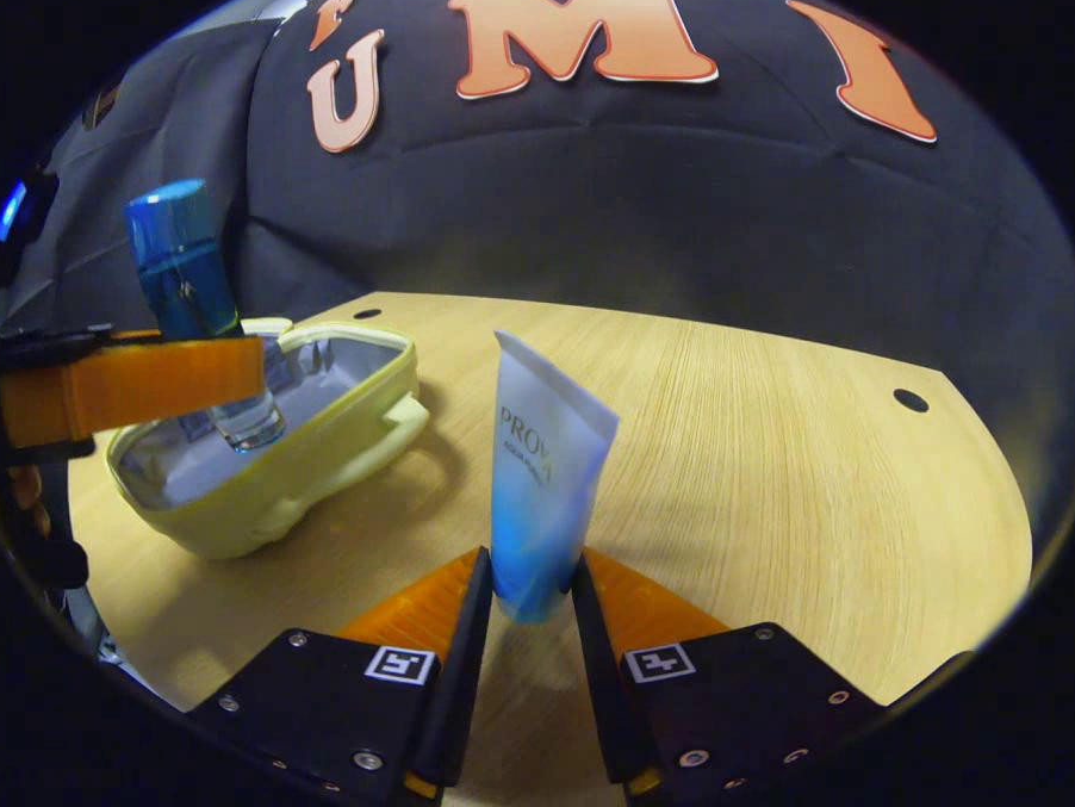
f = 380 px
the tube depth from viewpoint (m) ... 0.097
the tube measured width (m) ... 0.030
